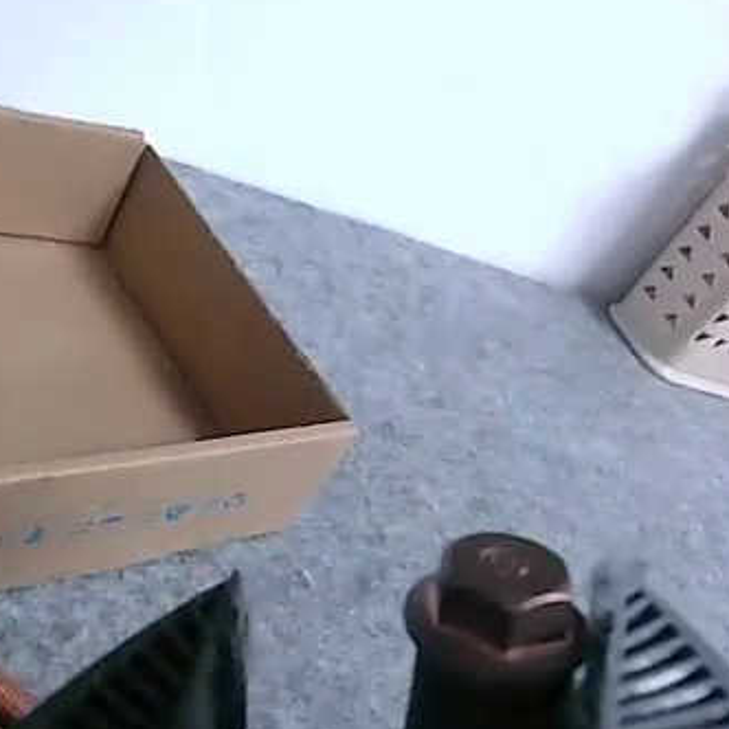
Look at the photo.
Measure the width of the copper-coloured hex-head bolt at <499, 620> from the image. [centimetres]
2.0 cm
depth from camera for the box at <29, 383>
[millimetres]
322 mm
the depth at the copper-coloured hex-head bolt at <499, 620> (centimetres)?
11.4 cm
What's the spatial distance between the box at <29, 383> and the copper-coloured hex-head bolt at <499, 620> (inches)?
9.4 in
